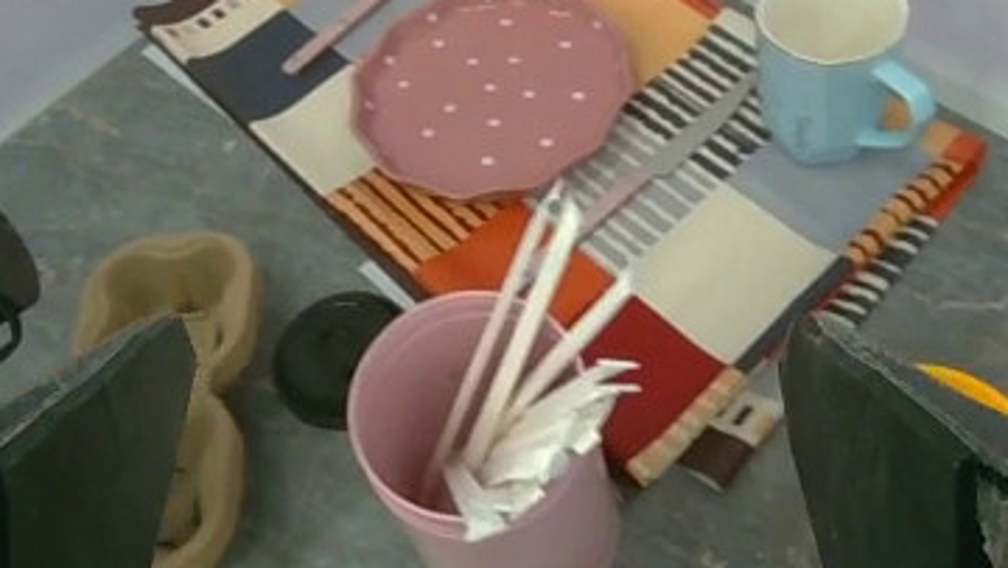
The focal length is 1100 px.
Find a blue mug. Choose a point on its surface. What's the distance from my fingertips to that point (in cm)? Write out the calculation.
Where the fingertips would meet: pixel (484, 343), depth ≈ 14.9 cm
Blue mug: pixel (830, 18), depth ≈ 64.1 cm
Forward = object depth − fingertip depth = 64.1 − 14.9 = 49.2 cm
Right of the fingertips ≈ 19.6 cm
Down from the fingertips ≈ -12.1 cm
Total distance = √(forward² + right² + down²) = √(49.2² + 19.6² + (-12.1)²) = 54.3 cm
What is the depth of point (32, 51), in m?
0.888
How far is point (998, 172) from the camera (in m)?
0.673
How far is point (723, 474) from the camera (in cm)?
58.1
